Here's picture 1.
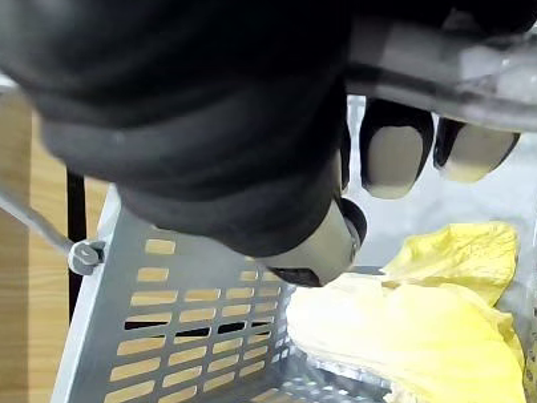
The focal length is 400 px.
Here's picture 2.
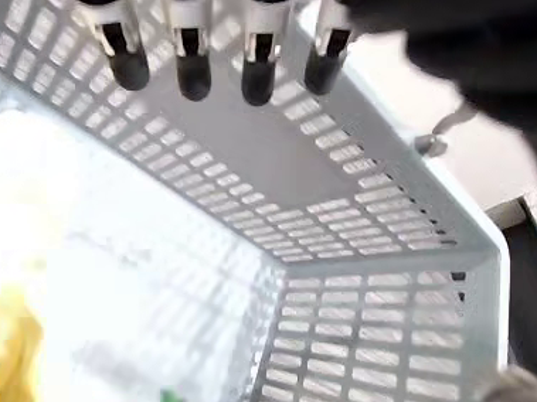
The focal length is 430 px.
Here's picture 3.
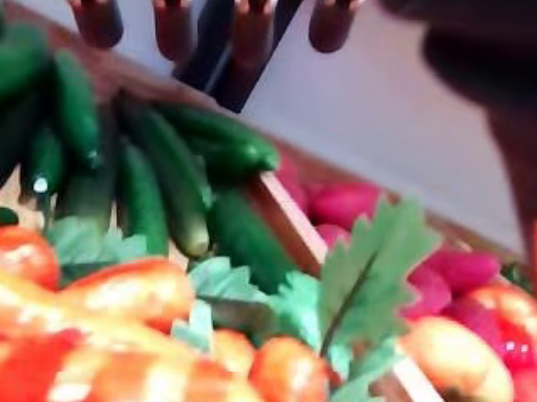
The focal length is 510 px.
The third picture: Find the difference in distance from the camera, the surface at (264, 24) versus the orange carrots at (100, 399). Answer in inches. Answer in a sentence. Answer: Behind the orange carrots at (100, 399), at a greater camera distance, sits the surface at (264, 24), by 4.0 inches.
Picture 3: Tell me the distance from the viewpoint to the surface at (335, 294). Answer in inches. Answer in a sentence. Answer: The surface at (335, 294) appears at a camera distance of 7.2 inches.
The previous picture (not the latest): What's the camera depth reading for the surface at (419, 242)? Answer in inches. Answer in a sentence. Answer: In camera coordinates, the surface at (419, 242) has a depth of 13.2 inches.
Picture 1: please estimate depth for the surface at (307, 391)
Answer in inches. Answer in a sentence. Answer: The distance from the camera to the surface at (307, 391) is 13.6 inches.
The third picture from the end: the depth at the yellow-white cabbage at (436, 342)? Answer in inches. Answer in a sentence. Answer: The distance between the camera and the yellow-white cabbage at (436, 342) comes out to 11.2 inches.
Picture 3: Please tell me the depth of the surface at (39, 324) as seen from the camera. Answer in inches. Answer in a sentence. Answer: The distance from the camera to the surface at (39, 324) is 4.4 inches.
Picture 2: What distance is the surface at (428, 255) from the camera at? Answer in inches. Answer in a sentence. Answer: Relative to the camera, the surface at (428, 255) sits at a depth of 13.6 inches.
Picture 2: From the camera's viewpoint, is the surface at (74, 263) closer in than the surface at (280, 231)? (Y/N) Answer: Y
